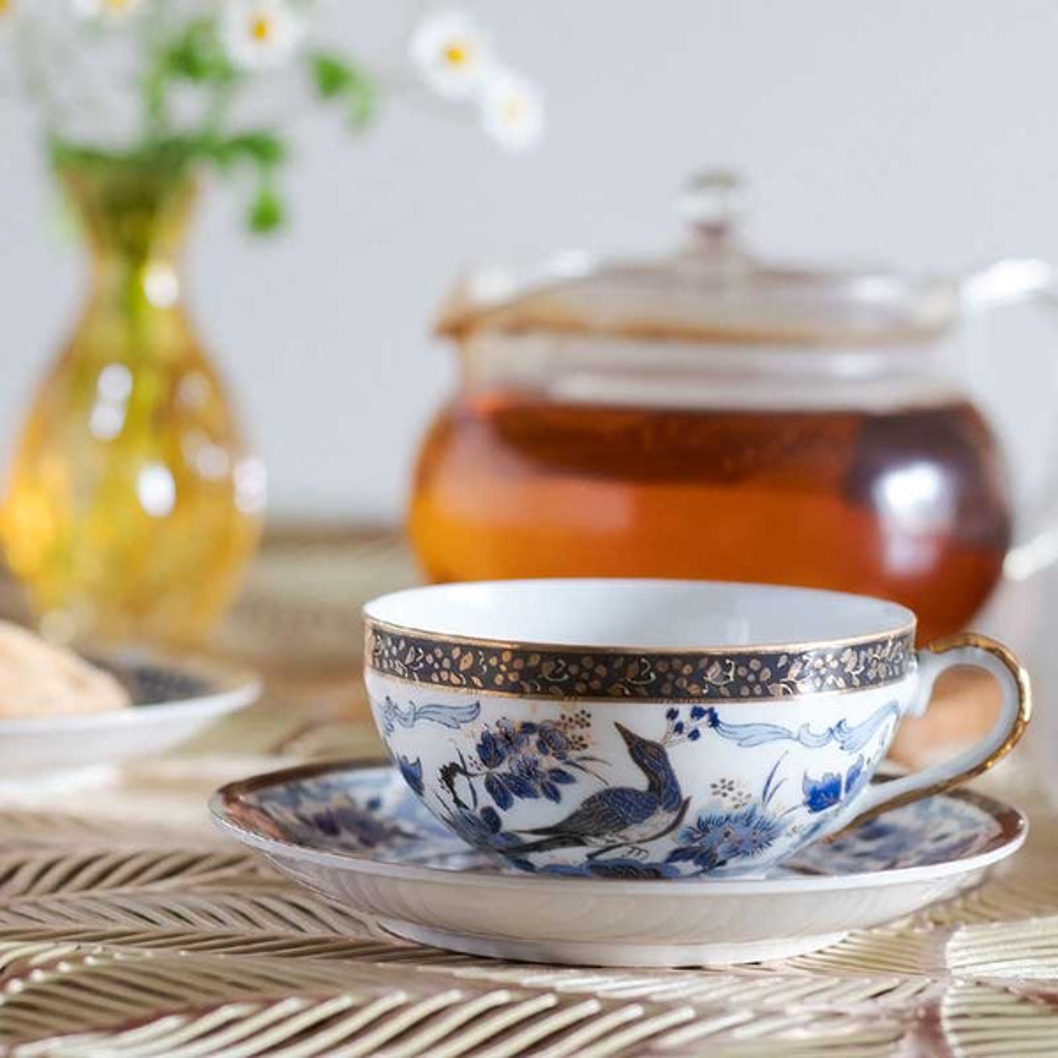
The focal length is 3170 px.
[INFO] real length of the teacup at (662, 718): 4.5 in
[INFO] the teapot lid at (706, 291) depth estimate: 30.7 in
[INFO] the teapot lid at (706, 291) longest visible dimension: 4.9 in
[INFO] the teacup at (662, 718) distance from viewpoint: 21.5 in
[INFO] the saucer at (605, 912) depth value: 21.2 in
